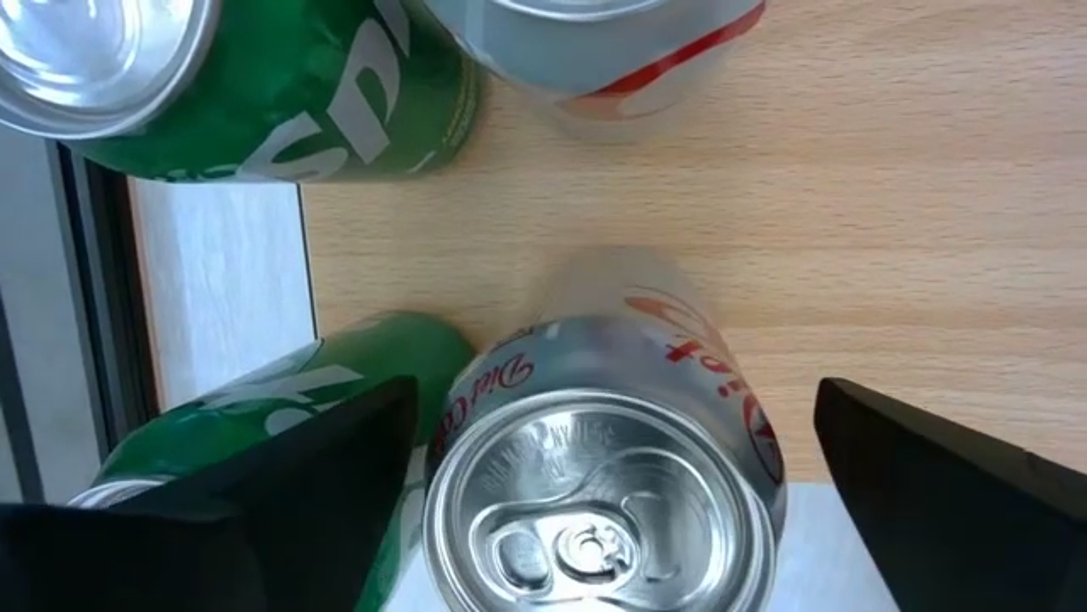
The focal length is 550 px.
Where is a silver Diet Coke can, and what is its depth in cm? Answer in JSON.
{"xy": [605, 468], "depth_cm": 8.2}
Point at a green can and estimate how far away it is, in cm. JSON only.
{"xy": [255, 102], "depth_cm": 9.0}
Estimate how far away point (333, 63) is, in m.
0.098
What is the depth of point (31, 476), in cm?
30.9
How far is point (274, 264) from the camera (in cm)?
27.2
